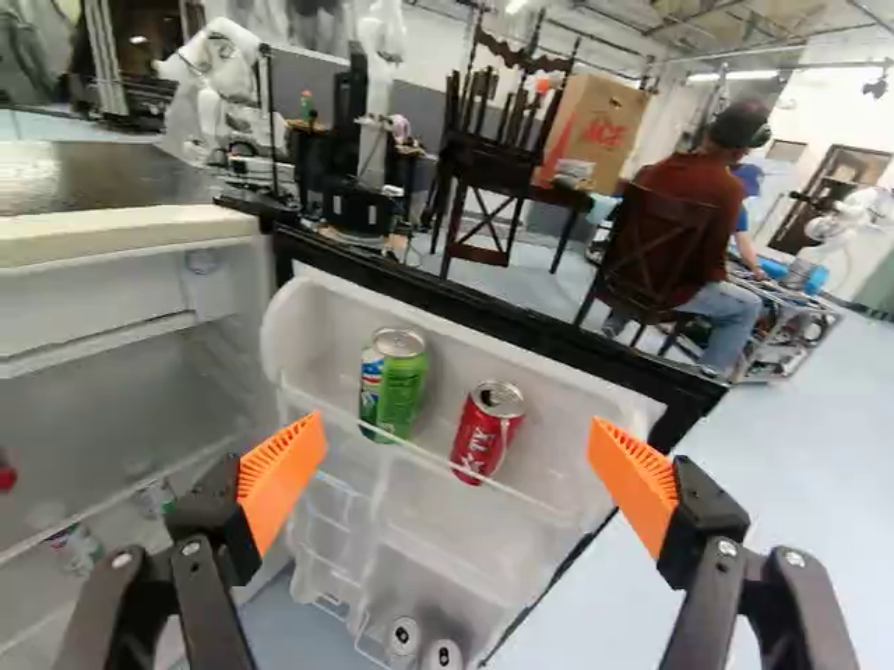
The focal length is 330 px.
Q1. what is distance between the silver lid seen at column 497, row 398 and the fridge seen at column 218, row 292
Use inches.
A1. 15.8

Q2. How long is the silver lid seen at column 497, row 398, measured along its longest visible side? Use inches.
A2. 1.9

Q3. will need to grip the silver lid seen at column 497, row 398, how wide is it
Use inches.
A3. 1.3

